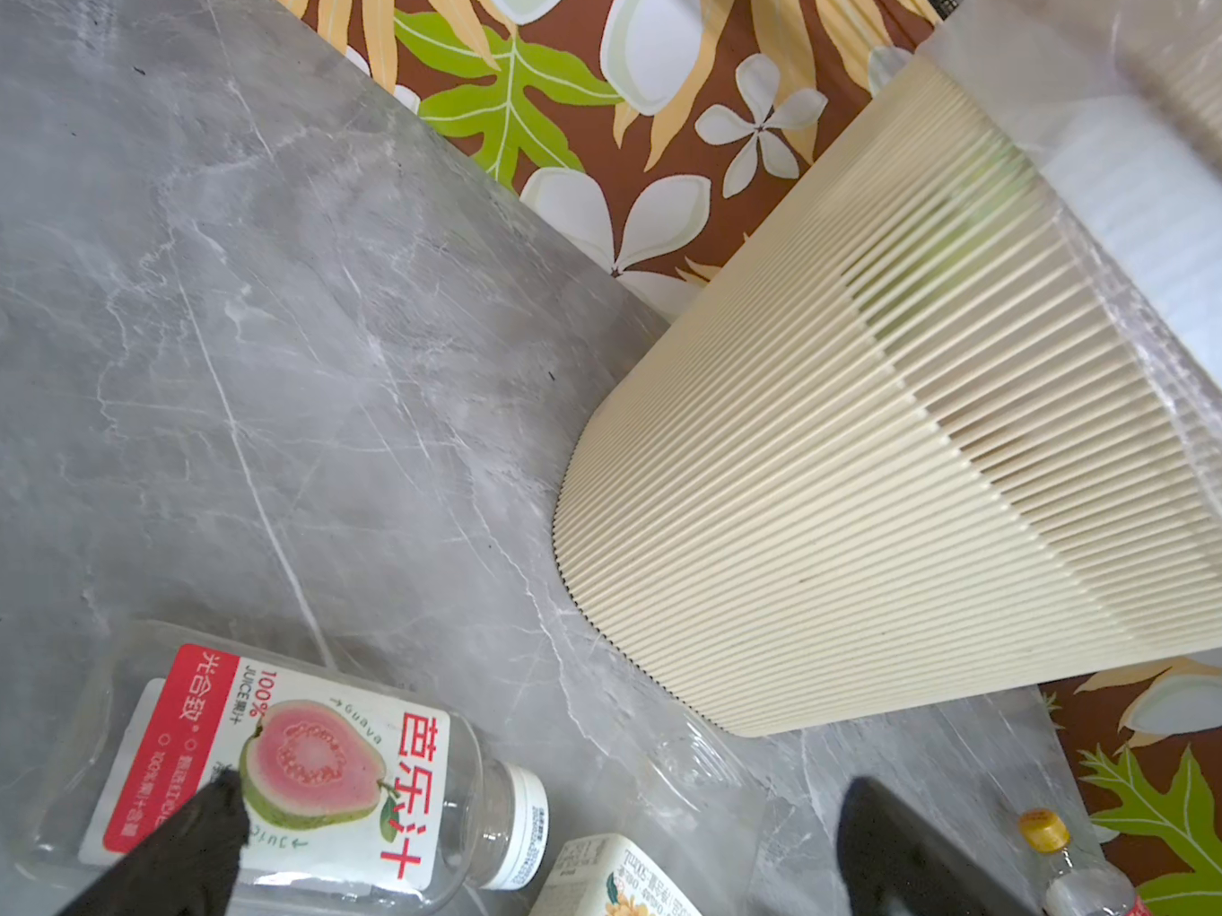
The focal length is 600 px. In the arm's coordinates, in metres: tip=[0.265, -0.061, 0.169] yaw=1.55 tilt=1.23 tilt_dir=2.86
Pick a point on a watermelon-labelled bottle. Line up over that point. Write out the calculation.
Watermelon-labelled bottle: pixel (382, 808)
Spot straight below the gripper: (291, 891)
Offset right in the image ≈ 0.022 m
Offset up in the image ≈ 0.021 m
Image right, in the arm's axes = (cos(yaw), sin(yaw)) = (cos(1.55), sin(1.55)) = (0.021, 1.000)
Image up, in the arm's axes = (-sin(yaw), cos(yaw)) = (-1.000, 0.021)
Move = offset right × image right + offset up × image up = 0.022 × (0.021, 1.000) + 0.021 × (-1.000, 0.021) = (-0.021, 0.022) m
New position = tip + move = (0.265, -0.061) + (-0.021, 0.022) = (0.244, -0.039) m
Length of the move = √((-0.021)² + 0.022²) = 0.030 m
Lined up before moving (within 0.02 m)? 0.030 ≥ 0.02, so no
